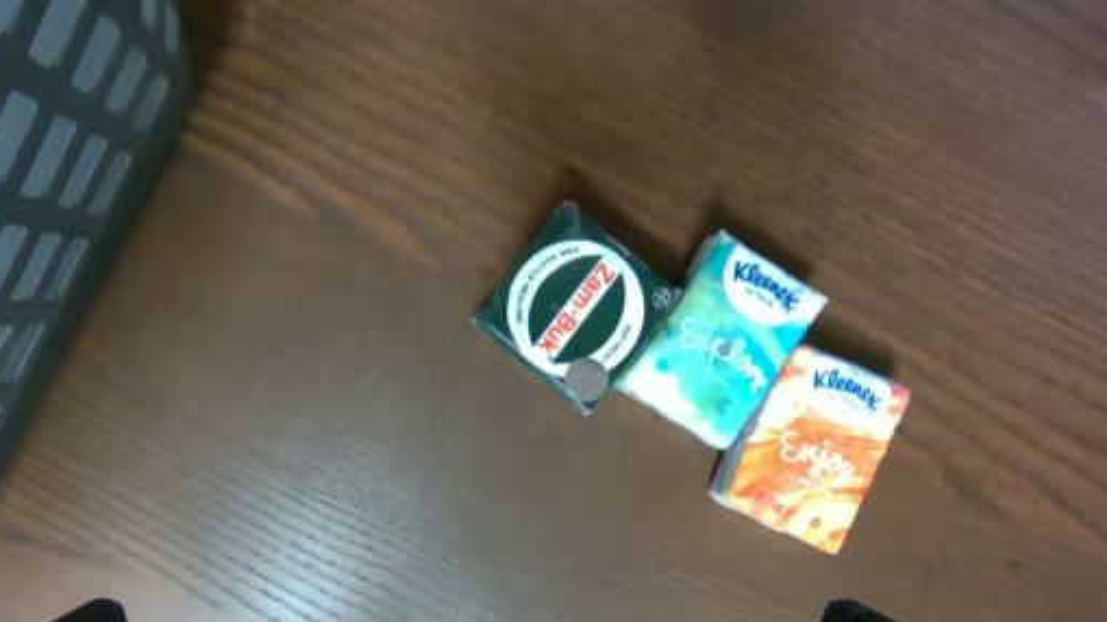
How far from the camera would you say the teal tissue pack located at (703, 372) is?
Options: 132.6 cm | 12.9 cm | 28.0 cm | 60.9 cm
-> 28.0 cm
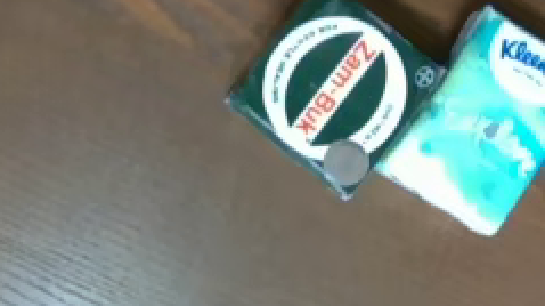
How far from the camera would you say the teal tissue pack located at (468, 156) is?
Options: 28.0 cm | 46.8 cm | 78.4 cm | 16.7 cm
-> 28.0 cm
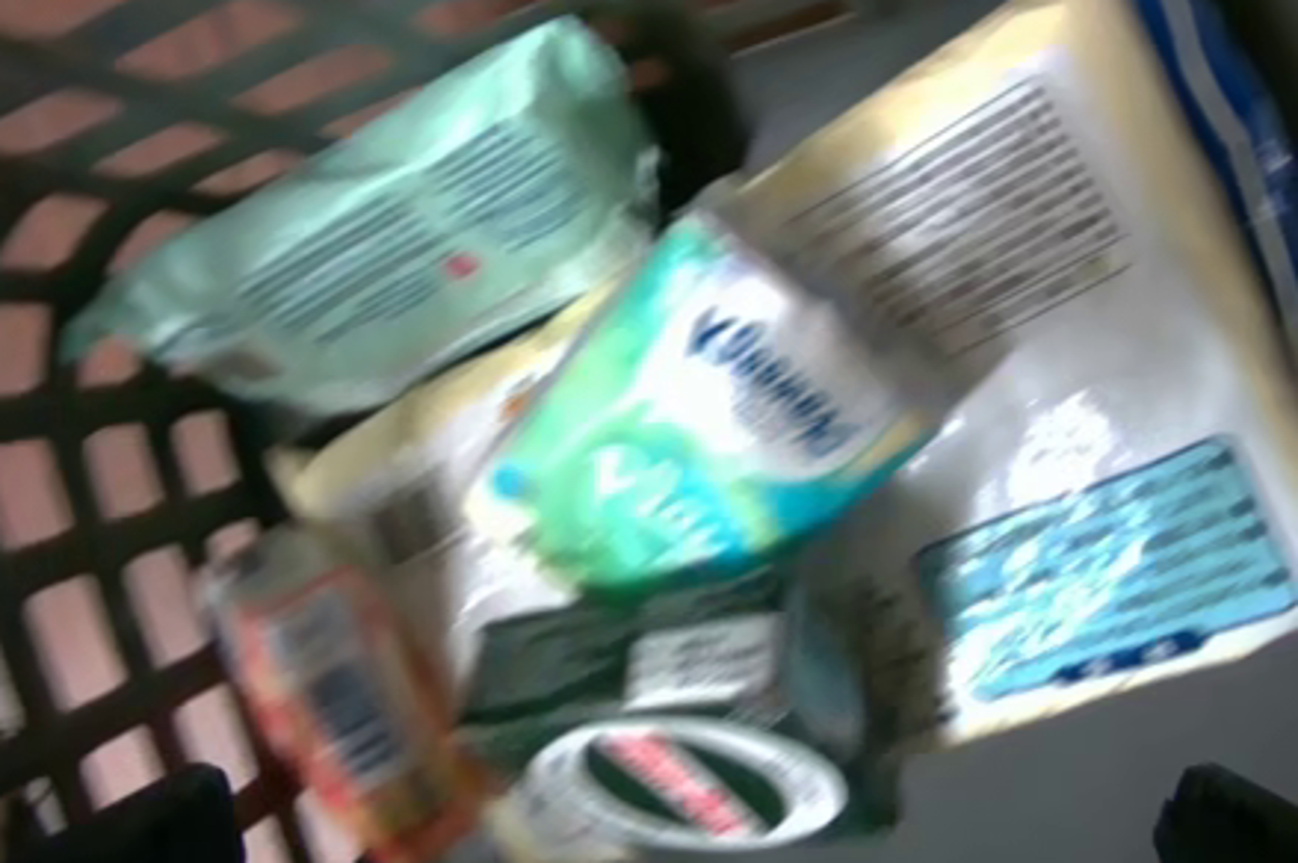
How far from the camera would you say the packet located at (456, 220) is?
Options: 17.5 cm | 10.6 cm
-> 17.5 cm
